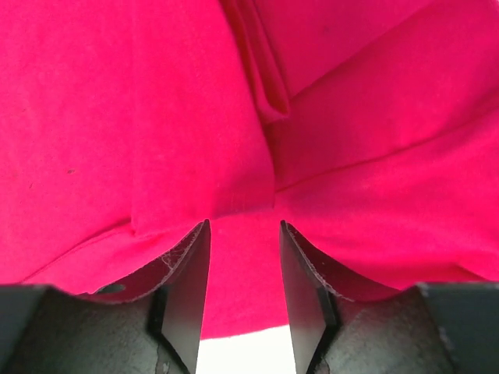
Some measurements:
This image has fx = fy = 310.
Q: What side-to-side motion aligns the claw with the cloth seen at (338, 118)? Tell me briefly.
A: 43 millimeters to the right, approximately.
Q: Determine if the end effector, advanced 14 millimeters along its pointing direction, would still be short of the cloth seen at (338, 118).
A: yep
